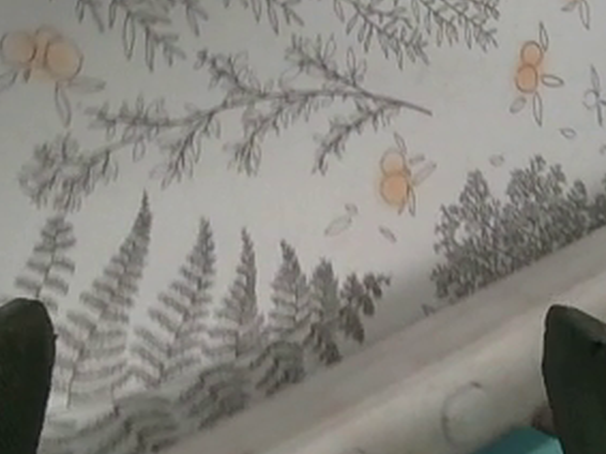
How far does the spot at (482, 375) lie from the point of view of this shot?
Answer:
It's roughly 24.3 centimeters from the lens.
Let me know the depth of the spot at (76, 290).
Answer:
20.8 centimeters.
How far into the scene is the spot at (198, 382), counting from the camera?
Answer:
It's about 23.0 centimeters away.
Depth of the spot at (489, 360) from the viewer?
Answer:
24.3 centimeters or so.
